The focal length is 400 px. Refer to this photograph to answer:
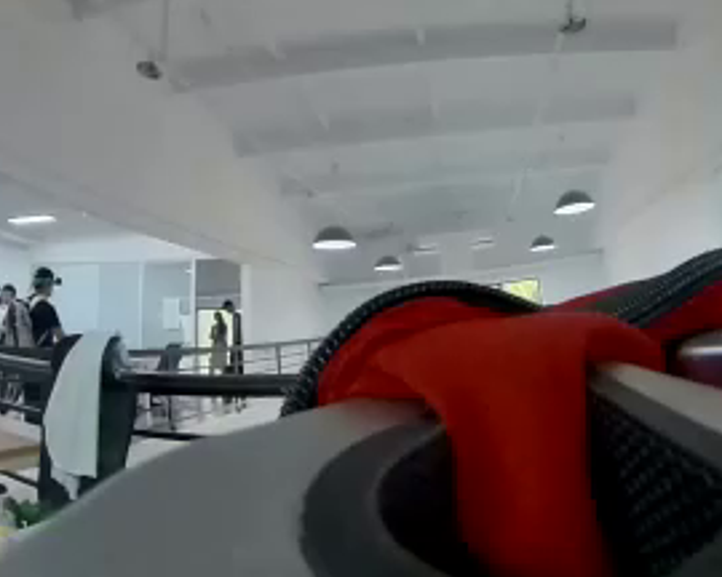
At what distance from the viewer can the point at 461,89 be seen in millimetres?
4251

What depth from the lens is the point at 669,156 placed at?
3.850 m

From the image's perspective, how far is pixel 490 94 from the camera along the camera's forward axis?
4.294 m

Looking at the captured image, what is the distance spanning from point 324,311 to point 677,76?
800.6cm

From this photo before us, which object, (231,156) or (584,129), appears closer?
(584,129)

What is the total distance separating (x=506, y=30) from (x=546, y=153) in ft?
8.954

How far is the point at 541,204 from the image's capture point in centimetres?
713.7

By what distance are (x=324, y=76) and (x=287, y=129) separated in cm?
145.0

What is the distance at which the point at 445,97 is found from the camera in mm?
4471

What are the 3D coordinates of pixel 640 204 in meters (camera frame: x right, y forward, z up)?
(4.164, 5.080, 1.099)

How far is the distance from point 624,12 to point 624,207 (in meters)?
3.993

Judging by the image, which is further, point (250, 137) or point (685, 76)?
point (250, 137)

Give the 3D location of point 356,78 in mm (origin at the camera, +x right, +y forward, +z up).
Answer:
(-168, 4180, 2237)

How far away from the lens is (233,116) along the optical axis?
5.115m

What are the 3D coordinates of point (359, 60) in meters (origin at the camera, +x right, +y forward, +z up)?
(-0.146, 3.710, 2.202)

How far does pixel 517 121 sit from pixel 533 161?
127.6cm

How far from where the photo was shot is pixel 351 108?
15.938 feet

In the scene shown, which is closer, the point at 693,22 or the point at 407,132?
the point at 693,22

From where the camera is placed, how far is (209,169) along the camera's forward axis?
17.843 feet

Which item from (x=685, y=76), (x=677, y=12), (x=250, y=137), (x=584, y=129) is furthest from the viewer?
(x=250, y=137)

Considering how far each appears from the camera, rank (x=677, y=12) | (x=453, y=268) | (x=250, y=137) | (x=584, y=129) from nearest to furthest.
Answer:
(x=677, y=12) < (x=584, y=129) < (x=250, y=137) < (x=453, y=268)

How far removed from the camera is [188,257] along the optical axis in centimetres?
717.5

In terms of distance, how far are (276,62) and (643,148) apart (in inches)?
195.88
